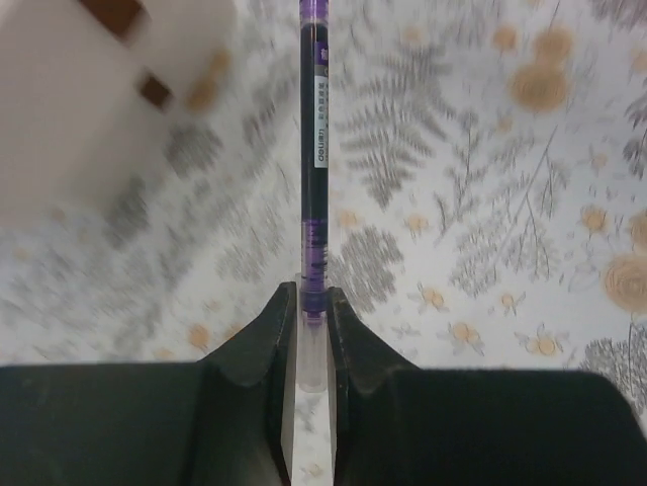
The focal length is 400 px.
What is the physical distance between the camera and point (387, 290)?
0.322 m

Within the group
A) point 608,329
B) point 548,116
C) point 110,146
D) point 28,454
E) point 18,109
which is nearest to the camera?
point 28,454

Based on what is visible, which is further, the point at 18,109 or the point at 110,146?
the point at 110,146

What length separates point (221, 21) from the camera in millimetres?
390

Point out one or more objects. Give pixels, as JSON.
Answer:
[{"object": "pen", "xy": [314, 152]}]

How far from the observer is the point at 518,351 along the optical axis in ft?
0.962

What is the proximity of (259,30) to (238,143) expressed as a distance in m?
0.123

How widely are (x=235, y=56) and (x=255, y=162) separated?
12.1 centimetres

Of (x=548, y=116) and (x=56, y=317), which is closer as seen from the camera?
(x=548, y=116)

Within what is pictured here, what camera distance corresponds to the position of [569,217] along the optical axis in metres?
0.304

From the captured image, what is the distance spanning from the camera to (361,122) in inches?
14.03

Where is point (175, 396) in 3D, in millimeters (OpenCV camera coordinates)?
(-11, 12, 32)

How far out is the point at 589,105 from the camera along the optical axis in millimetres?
317

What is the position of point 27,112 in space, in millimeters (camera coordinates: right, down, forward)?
(-138, -64, 188)

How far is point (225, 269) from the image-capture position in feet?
1.168

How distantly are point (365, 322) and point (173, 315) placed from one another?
0.173 meters

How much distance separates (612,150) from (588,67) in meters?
0.075

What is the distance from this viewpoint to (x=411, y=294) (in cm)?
31.8
